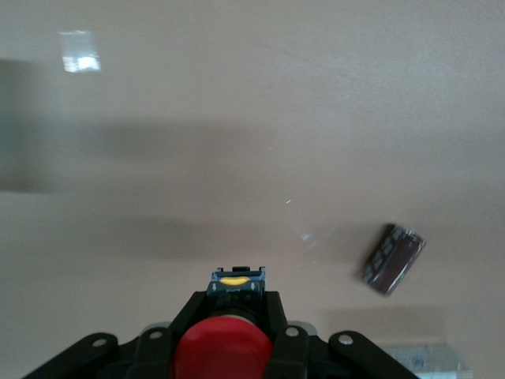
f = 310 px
the dark cylinder is the destination; in depth from the camera, the red button goes farther
Measured against the dark cylinder, the red button falls to the left in the image.
